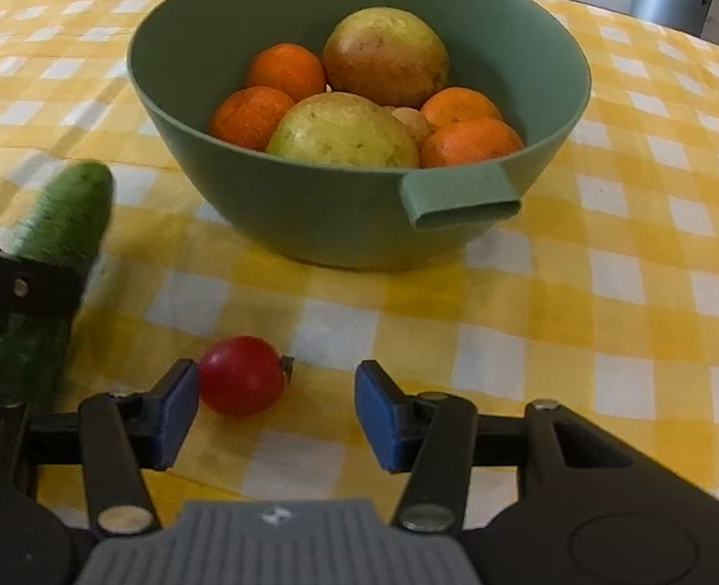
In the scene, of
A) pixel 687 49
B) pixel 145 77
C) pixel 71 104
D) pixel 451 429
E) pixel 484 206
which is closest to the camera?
pixel 451 429

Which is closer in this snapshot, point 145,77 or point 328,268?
point 145,77

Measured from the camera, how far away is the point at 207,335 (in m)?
0.200

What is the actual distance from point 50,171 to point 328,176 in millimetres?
200

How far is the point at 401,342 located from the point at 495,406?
4.5 centimetres

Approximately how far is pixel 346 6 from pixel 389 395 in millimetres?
243

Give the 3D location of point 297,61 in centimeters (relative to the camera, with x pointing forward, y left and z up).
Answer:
(24.9, 3.0, 12.0)

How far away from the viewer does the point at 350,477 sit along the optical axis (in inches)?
6.74

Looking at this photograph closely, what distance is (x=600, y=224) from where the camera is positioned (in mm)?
246

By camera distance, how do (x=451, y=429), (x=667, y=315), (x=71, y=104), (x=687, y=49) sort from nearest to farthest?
(x=451, y=429) → (x=667, y=315) → (x=71, y=104) → (x=687, y=49)

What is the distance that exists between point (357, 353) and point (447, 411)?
10.7 centimetres

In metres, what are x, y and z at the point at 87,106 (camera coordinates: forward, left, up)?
(0.286, 0.175, 0.121)

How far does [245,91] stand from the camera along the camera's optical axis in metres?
0.233

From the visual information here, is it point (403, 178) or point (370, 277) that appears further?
point (370, 277)

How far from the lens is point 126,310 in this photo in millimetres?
203

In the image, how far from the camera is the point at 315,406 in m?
0.186

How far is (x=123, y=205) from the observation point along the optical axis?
0.236 meters

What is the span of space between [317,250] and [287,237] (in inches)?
0.50

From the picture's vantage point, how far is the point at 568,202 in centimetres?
25.4

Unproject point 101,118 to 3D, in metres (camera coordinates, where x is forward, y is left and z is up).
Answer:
(0.279, 0.159, 0.108)

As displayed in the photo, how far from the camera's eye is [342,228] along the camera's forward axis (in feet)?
0.558

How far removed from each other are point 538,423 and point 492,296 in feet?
0.440

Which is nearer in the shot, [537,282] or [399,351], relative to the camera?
[399,351]
